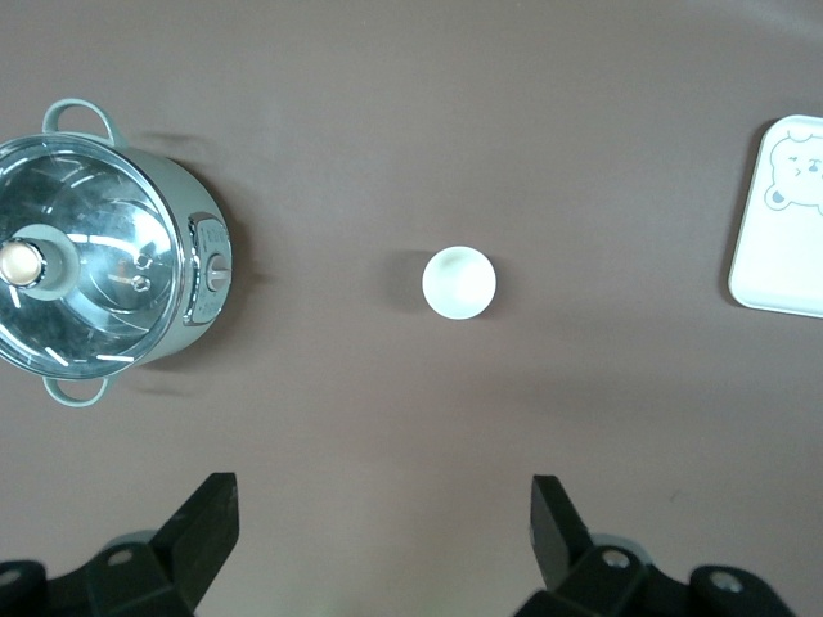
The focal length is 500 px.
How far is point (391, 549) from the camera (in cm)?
66.1
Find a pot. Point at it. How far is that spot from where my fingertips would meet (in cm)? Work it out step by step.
Where the fingertips would meet: at (384, 502), depth ≈ 16.4 cm
Pot: at (116, 250), depth ≈ 53.6 cm
Ahead = object depth - fingertip depth = 53.6 - 16.4 = 37.2 cm
Right of the fingertips ≈ -31.4 cm
Down from the fingertips ≈ -13.2 cm
Total distance = √(ahead² + right² + down²) = √(37.2² + (-31.4)² + (-13.2)²) = 50.4 cm
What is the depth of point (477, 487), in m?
0.644
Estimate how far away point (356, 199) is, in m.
0.599
